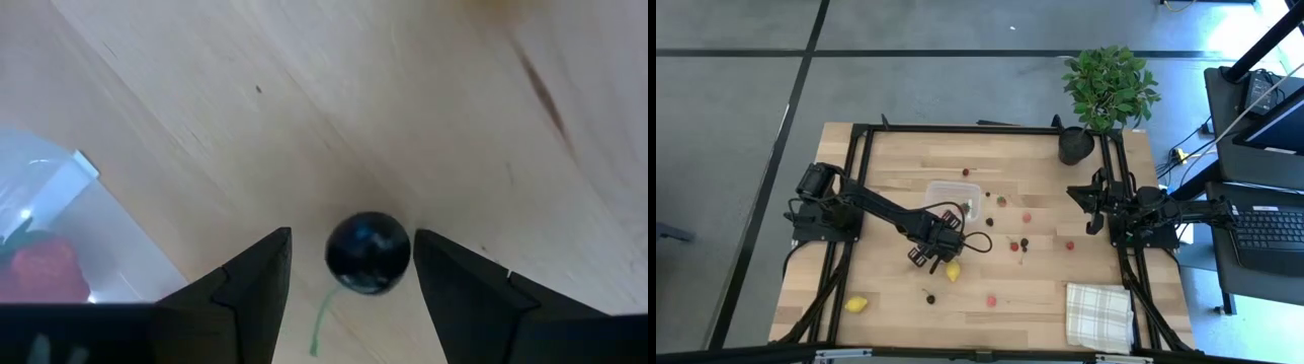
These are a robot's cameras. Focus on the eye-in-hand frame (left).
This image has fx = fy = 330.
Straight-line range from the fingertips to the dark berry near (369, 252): 2 centimetres.
